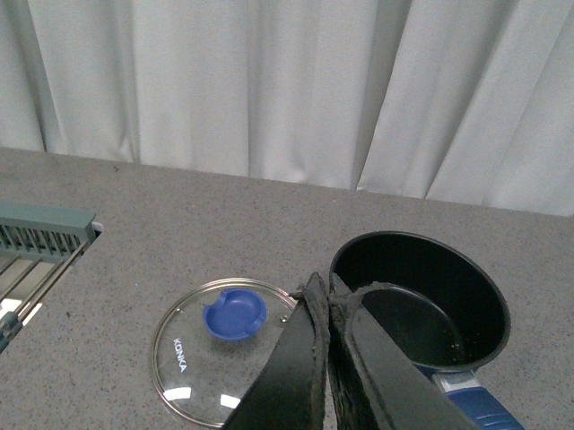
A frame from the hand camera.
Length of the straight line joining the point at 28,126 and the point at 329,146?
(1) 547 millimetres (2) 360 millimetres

(1) 547 millimetres

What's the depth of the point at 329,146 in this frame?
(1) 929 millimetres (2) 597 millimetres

(2) 597 millimetres

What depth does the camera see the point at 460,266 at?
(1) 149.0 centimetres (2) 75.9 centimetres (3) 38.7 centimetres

(3) 38.7 centimetres

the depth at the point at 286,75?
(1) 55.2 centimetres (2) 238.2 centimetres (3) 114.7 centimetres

(1) 55.2 centimetres

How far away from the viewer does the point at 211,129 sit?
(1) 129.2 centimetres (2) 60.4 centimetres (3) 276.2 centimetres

(2) 60.4 centimetres

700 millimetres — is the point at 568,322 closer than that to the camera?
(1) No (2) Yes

(2) Yes

